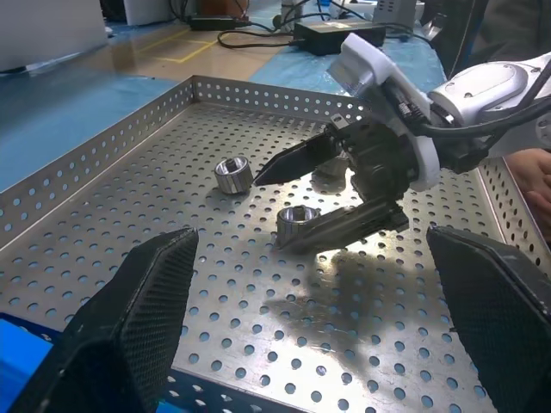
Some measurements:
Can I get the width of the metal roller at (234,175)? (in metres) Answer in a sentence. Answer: The metal roller at (234,175) has a width of 0.033 metres.
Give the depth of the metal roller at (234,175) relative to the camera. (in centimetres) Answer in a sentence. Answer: The metal roller at (234,175) appears at a camera distance of 31.5 centimetres.
